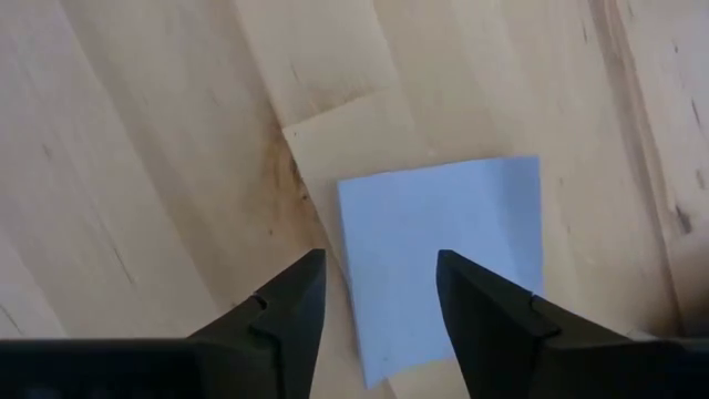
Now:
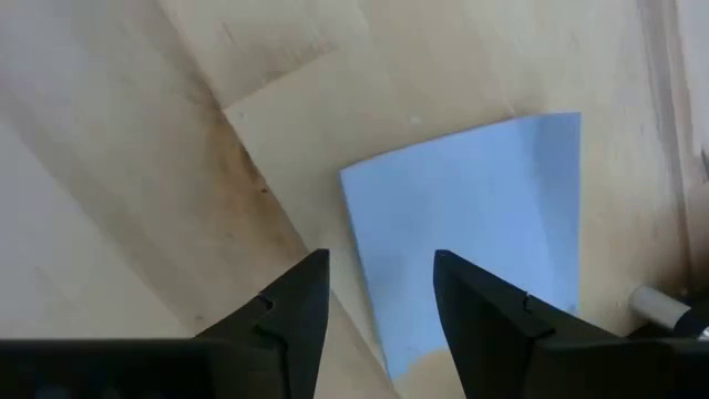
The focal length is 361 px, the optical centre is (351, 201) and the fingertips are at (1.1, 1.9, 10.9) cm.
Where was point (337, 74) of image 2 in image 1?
[373, 111]
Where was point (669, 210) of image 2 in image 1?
[652, 256]
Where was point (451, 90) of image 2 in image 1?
[459, 130]
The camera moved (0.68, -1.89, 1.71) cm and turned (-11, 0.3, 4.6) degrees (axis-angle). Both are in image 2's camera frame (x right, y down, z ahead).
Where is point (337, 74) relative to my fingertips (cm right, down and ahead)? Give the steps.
Same point in image 1: (373, 111)
Lens distortion: small
With the camera's turn undone = (373, 111) rotated by (11, -0.3, -4.6) degrees = (362, 31)
Parallax in y = 31 - 74 = -43 px
Pixels from centre = 31 - 201 = -170 px
Depth = (focal length * move down - pixels from centre * move ahead) / parallax = (361 * (-1.89) - (-170) * 1.71) / (-43) = (-682.29 - (-290.7)) / (-43) = -391.59 / (-43) = 9.1 cm
Right of the camera = (x - centre x) * depth / focal length = (337 - 351) * 9.1 / 361 = -0.4 cm
Down from the camera = (y - centre y) * depth / focal length = (74 - 201) * 9.1 / 361 = -3.2 cm
From the fingertips = (right, down, depth) - fingertips = (-0.4, -3.2, 9.1) - (1.1, 1.9, 10.9) = (-1.5, -5.1, -1.8) cm
Is that point where the fingertips would close? no
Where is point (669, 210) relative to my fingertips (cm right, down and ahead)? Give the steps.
Same point in image 1: (652, 256)
Lens distortion: small
With the camera's turn undone = (652, 256) rotated by (11, -0.3, -4.6) degrees = (648, 162)
Parallax in y = 162 - 210 = -48 px
Pixels from centre = 162 - 201 = -39 px
Depth = (focal length * move down - pixels from centre * move ahead) / parallax = (361 * (-1.89) - (-39) * 1.71) / (-48) = (-682.29 - (-66.69)) / (-48) = -615.6 / (-48) = 12.8 cm
Right of the camera ≈ 11.5 cm
Down from the camera ≈ 0.3 cm
From the fingertips = (right, down, depth) - fingertips = (11.5, 0.3, 12.8) - (1.1, 1.9, 10.9) = (10.4, -1.6, 1.9) cm
Is that point where the fingertips would close? no
